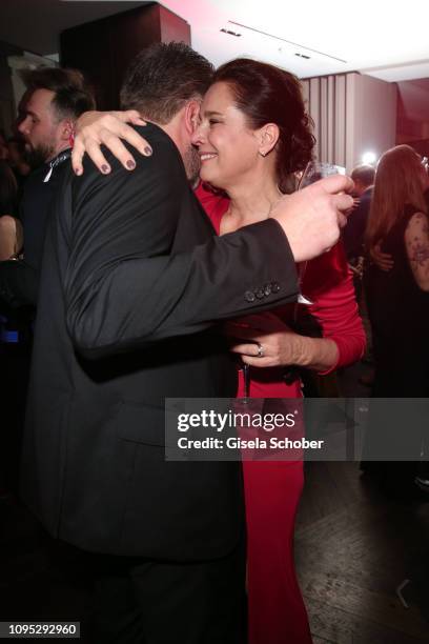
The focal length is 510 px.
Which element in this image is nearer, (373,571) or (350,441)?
(373,571)

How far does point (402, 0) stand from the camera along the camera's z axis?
20.1ft

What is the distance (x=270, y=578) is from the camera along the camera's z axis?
5.17ft

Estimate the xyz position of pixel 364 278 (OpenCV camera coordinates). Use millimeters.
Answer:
(970, -283, 3318)

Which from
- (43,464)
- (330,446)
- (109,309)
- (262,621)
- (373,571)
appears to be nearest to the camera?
(109,309)

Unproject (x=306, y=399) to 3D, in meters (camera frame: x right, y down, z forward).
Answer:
(0.37, 0.31, 2.05)

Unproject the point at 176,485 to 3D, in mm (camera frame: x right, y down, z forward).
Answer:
(-79, 336, 1053)

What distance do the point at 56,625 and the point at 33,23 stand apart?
630 cm

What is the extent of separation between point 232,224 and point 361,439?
2.48 m

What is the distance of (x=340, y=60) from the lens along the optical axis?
28.9 feet

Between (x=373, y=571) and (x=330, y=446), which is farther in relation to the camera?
(x=330, y=446)

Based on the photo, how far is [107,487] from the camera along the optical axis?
1.02 meters

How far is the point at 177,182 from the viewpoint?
2.91ft

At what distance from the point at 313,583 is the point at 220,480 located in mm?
1473

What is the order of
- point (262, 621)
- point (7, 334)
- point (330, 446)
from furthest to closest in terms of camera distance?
point (330, 446), point (7, 334), point (262, 621)

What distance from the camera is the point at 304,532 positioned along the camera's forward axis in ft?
8.68

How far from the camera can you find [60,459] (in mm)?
1020

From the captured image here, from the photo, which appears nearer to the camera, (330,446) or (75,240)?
(75,240)

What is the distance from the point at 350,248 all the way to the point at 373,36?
4.45 meters

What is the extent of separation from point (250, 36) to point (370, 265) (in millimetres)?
5583

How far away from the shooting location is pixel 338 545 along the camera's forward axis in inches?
100

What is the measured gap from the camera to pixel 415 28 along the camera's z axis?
719 centimetres

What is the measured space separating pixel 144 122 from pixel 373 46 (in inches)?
338
